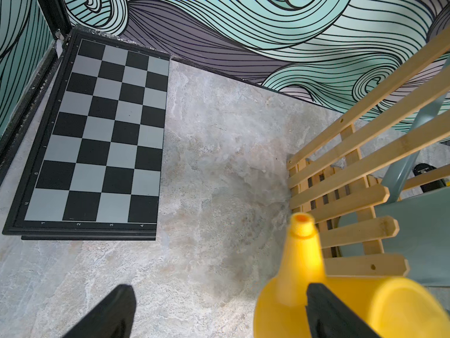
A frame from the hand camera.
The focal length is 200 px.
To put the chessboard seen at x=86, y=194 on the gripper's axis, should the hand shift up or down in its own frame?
Down

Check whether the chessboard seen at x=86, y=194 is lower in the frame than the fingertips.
No

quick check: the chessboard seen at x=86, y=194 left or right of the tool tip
Left

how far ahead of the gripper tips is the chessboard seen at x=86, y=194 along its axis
About 0.155m

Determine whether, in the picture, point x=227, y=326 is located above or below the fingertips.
Below

